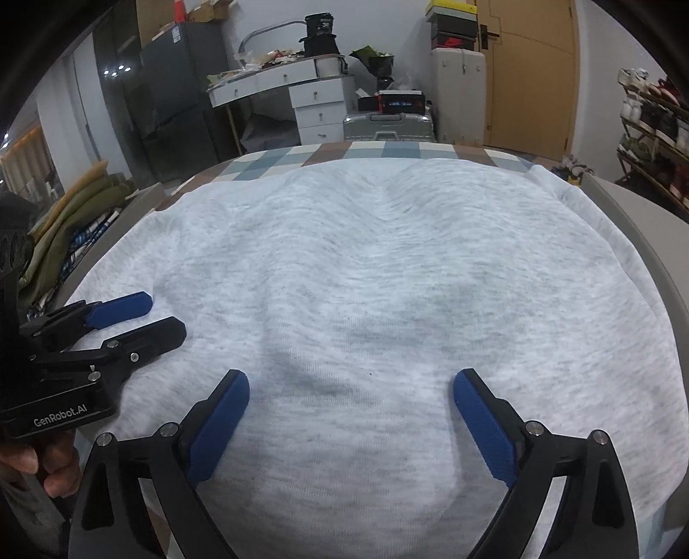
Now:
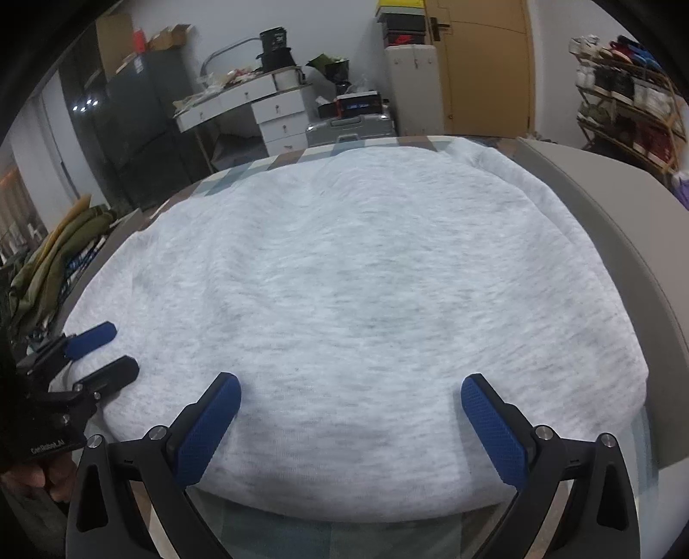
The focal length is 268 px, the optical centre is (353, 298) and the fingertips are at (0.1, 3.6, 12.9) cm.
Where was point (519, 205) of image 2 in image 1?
[608, 261]
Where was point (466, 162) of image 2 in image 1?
[555, 198]
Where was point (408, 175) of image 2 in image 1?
[511, 202]
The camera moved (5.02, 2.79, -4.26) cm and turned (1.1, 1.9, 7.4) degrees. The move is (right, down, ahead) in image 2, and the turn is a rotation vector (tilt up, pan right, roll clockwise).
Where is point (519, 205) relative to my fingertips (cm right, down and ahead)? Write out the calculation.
In image 1: (608, 261)
Lens distortion: too large to triangulate
Estimated depth ≈ 18.7 cm
Right of the camera ≈ 14.2 cm
Down from the camera ≈ -8.1 cm
From the fingertips = (right, down, depth) − fingertips = (14.2, -8.1, 18.7) − (0.1, 3.6, 12.9) = (14.1, -11.7, 5.8) cm
If I closed now, would that point be between the fingertips? no
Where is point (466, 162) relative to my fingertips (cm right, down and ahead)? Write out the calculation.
In image 1: (555, 198)
Lens distortion: too large to triangulate
Estimated depth ≈ 23.9 cm
Right of the camera ≈ 12.0 cm
Down from the camera ≈ -14.5 cm
From the fingertips = (right, down, depth) − fingertips = (12.0, -14.5, 23.9) − (0.1, 3.6, 12.9) = (11.9, -18.1, 11.0) cm
If I closed now, would that point be between the fingertips? no
